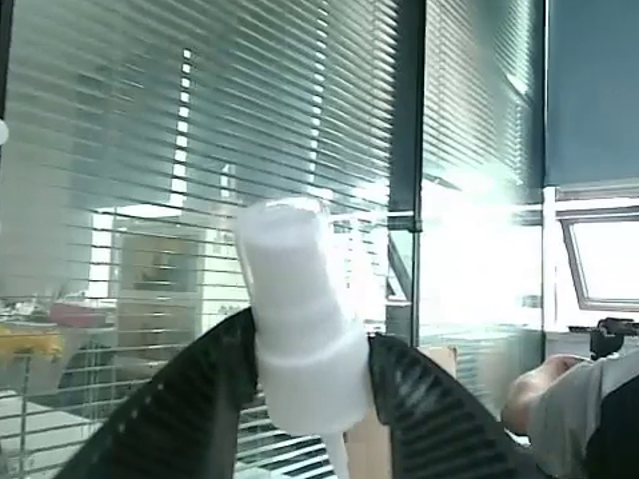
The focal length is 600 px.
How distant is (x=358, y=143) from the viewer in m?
1.109

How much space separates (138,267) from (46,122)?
0.204 m

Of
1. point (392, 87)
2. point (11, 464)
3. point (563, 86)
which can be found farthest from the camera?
point (563, 86)

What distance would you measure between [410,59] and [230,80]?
497mm

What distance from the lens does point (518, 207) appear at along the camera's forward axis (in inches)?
63.62

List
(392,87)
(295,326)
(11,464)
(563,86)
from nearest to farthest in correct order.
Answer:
1. (295,326)
2. (11,464)
3. (392,87)
4. (563,86)

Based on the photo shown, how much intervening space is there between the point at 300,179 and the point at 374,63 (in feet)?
1.047

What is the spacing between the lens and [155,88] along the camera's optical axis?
0.794m

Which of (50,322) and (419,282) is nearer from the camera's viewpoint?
(50,322)

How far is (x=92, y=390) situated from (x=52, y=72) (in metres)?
0.373

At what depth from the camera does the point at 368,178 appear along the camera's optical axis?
112.9cm

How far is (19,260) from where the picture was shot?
0.673 metres

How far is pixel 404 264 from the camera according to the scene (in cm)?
121.2

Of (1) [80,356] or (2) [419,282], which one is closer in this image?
(1) [80,356]

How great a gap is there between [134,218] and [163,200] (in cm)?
4.9

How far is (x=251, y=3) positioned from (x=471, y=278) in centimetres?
81.6

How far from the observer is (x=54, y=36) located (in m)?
0.691

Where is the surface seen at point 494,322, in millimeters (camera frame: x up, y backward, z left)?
(-208, -1503, -440)

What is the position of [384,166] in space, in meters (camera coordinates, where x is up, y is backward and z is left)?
(0.143, -1.168, -0.127)

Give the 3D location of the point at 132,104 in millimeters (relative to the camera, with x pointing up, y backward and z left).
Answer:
(171, -770, 236)

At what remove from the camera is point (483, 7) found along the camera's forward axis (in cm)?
148.6

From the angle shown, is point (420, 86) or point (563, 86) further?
point (563, 86)

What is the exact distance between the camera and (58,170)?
699 millimetres
